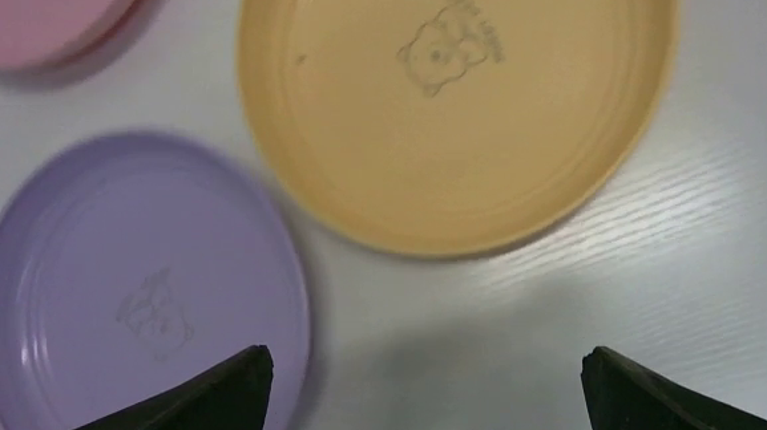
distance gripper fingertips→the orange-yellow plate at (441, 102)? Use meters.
0.15 metres.

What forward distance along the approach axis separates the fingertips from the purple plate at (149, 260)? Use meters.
0.12 metres.

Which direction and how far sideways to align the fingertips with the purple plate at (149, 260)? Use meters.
0.15 metres left.

